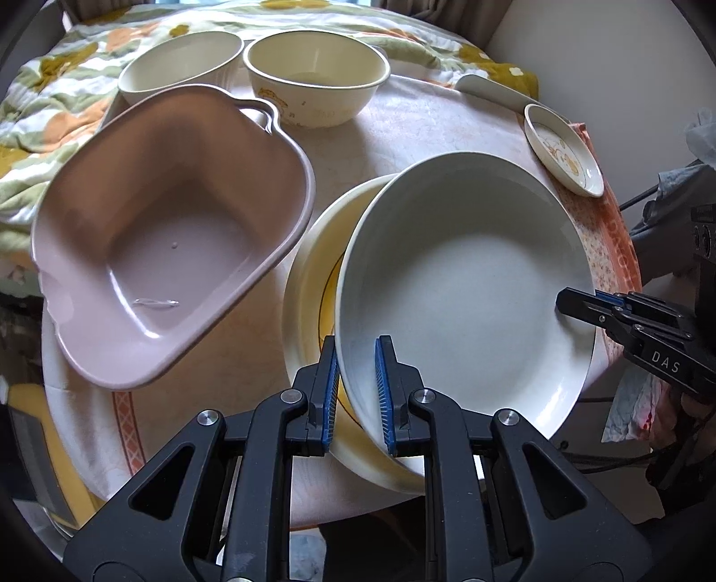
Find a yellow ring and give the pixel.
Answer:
(309, 287)

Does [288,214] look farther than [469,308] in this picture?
No

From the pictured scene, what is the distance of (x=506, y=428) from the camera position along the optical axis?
59 mm

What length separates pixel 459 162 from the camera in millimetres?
136

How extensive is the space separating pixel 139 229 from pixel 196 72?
0.171 meters

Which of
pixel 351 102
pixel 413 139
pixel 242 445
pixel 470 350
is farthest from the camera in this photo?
pixel 413 139

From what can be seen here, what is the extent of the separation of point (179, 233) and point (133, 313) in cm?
6.0

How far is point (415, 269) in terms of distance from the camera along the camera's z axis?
0.142 metres

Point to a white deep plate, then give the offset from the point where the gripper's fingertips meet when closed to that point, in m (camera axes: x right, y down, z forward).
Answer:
[466,287], offset (0.061, -0.027, 0.019)

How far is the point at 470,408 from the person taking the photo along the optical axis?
133 millimetres

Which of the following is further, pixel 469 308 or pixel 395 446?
pixel 469 308

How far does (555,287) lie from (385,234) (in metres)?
0.133

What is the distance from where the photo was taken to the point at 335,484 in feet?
0.414

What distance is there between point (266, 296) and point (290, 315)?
4.0cm

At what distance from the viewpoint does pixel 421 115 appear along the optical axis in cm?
25.1

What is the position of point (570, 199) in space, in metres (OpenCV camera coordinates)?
(0.298, -0.104, 0.295)

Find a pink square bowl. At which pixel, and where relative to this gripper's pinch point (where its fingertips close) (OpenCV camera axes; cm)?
(170,233), offset (-12.2, -6.1, 1.7)

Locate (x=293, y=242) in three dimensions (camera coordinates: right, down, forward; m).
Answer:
(-0.025, -0.012, 0.102)

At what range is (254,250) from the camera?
0.160m

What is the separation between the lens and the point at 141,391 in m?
0.114
